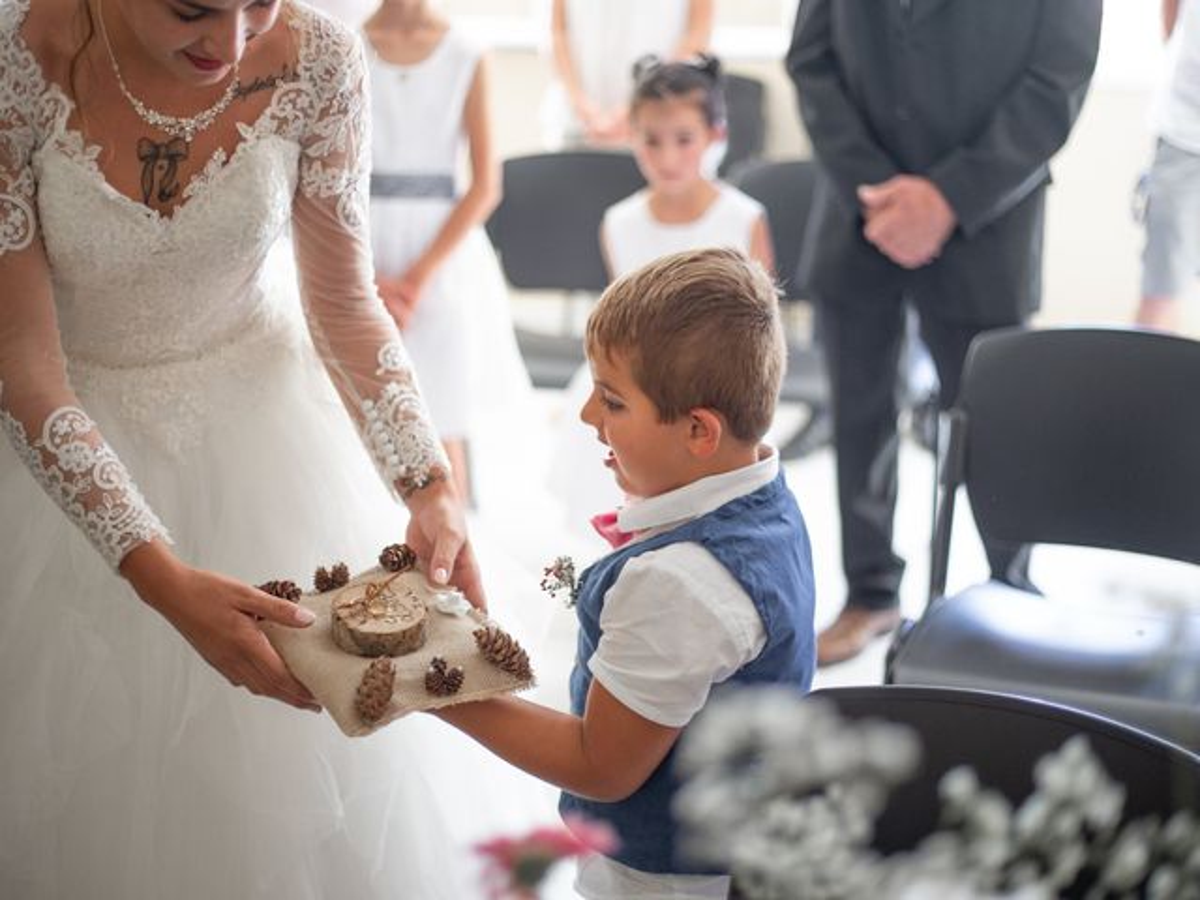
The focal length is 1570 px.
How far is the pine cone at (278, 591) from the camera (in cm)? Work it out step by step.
Opposite edges: (260, 585), (300, 597)
Actual span ≈ 4.4 cm
Span in pixels = √((300 - 260)² + (597 - 585)²) = 42 px
Distance = focal length · actual span / span in pixels = 1570 · 4.4 / 42 = 164.5 cm
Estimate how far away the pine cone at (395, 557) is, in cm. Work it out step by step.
Opposite edges: (378, 557), (415, 557)
Actual span ≈ 4.1 cm
Span in pixels = 415 - 378 = 37 px
Distance = focal length · actual span / span in pixels = 1570 · 4.1 / 37 = 174.0 cm
